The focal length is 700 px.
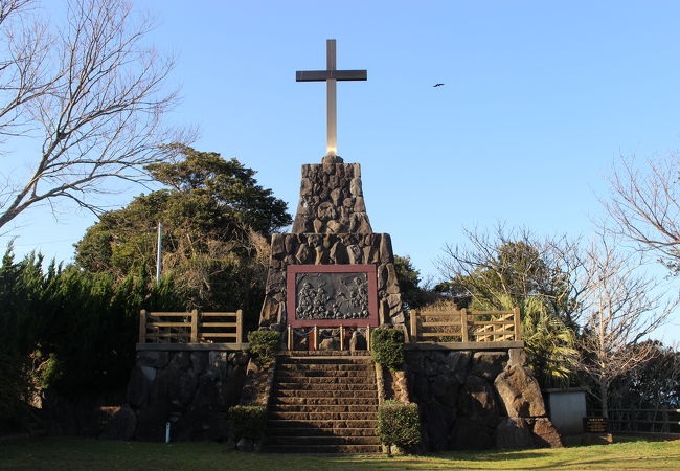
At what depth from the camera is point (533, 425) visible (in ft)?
56.7

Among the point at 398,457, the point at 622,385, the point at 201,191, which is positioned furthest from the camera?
the point at 201,191

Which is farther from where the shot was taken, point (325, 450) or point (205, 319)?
point (205, 319)

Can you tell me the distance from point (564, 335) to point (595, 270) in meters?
3.51

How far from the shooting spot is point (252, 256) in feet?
112

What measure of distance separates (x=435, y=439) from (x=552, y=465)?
5.00 meters

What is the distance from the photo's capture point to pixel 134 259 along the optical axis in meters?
33.3

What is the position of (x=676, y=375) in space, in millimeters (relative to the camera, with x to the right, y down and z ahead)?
(10909, 4530, 22562)

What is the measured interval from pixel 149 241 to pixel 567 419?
21499 millimetres

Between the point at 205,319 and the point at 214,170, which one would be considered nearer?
the point at 205,319

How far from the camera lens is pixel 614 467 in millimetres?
11703

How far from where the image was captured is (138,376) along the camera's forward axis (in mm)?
18234

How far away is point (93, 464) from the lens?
466 inches

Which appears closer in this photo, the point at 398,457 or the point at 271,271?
the point at 398,457

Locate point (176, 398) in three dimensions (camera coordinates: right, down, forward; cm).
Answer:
(-433, 430, 1841)

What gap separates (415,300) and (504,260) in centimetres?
804

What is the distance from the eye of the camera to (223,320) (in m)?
29.2

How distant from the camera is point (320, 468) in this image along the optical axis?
11.7m

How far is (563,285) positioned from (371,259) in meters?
9.48

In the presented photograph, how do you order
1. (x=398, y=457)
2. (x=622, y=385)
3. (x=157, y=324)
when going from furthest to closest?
(x=622, y=385) → (x=157, y=324) → (x=398, y=457)

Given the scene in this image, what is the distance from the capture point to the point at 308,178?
2223 centimetres

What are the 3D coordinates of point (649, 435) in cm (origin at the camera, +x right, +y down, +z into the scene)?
(892, 578, 2006)

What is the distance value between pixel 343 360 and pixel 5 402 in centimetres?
799
